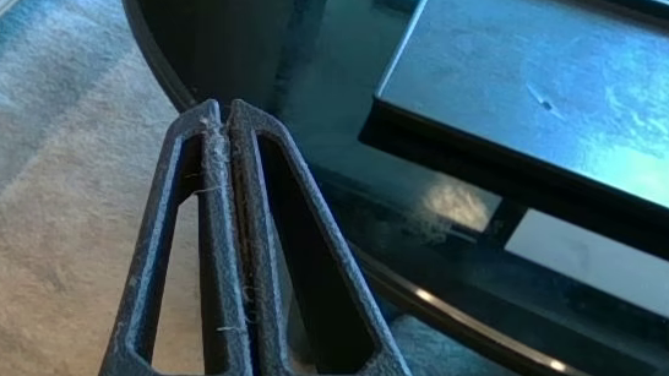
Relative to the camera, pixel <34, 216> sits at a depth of 99 cm.
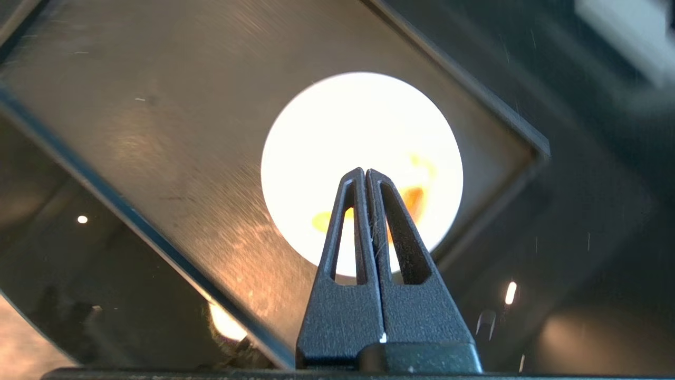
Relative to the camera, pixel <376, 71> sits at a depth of 25 cm.
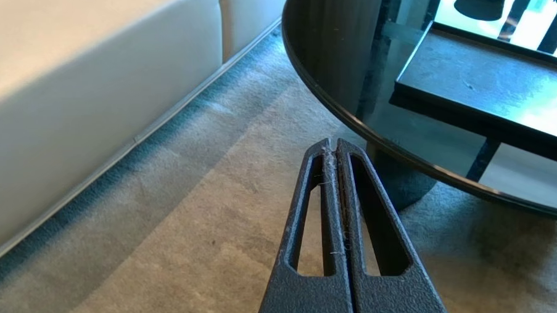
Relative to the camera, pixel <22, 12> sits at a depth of 80 cm.
